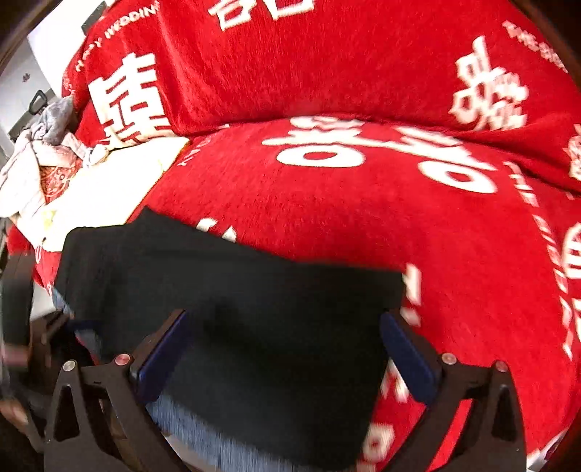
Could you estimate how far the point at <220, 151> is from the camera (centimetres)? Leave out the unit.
35.4
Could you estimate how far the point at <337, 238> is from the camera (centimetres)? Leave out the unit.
19.3
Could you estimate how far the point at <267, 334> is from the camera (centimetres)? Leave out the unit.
13.5
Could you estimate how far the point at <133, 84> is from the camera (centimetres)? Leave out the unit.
36.2
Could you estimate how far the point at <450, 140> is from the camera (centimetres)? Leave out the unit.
26.8
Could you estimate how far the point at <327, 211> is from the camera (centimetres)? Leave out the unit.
21.5
